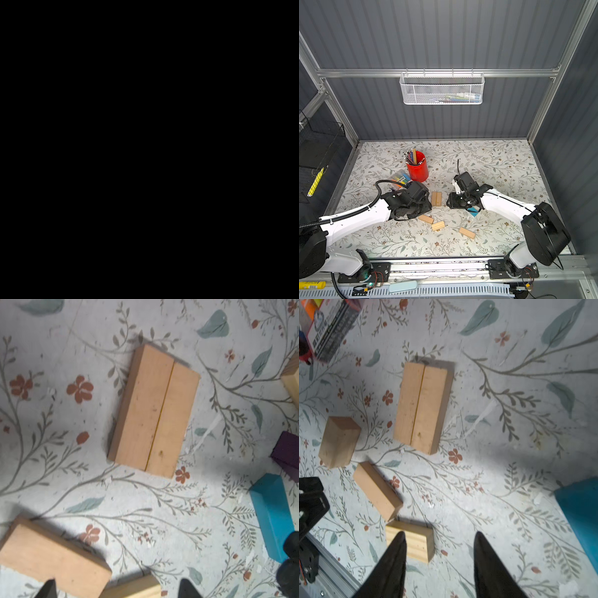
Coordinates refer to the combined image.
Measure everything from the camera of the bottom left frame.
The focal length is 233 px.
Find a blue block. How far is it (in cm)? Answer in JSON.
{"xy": [272, 515], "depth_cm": 22.7}
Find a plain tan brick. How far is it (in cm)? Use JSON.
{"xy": [52, 558], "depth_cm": 14.8}
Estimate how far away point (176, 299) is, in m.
0.169
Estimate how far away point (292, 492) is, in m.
0.259
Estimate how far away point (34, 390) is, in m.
0.142
